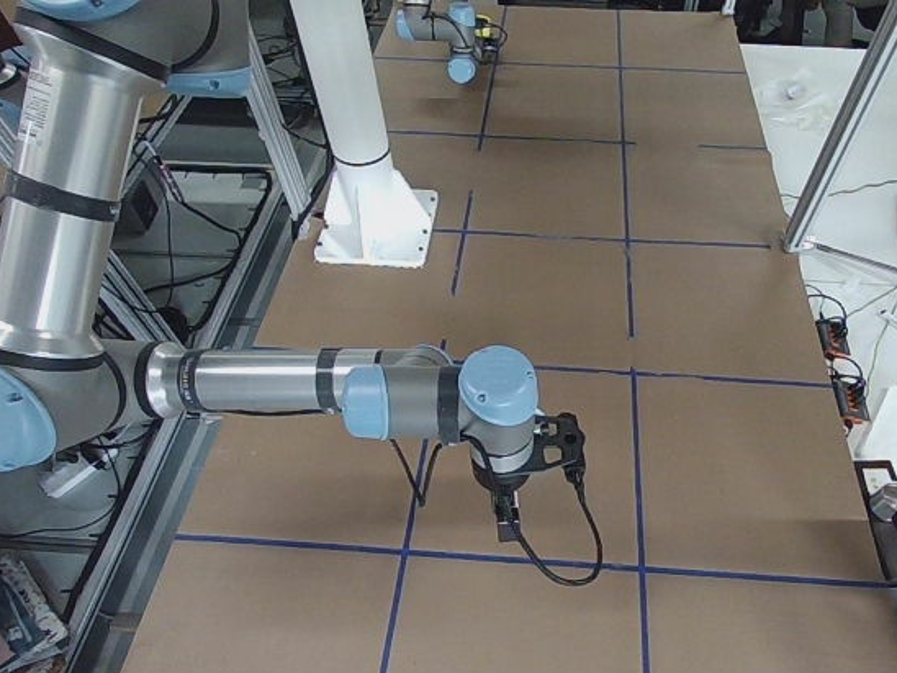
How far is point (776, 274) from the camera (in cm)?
140.1
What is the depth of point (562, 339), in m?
1.290
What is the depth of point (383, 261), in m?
1.414
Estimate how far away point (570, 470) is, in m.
0.711
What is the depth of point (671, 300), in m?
1.353
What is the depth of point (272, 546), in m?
1.030
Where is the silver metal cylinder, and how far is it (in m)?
(884, 503), 1.080 m
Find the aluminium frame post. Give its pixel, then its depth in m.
(894, 27), 1.016 m
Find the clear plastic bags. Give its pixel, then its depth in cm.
(793, 103), 195.3 cm
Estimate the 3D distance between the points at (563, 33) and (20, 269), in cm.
196.0
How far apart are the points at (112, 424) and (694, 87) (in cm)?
183.6
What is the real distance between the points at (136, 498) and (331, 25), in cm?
153.3
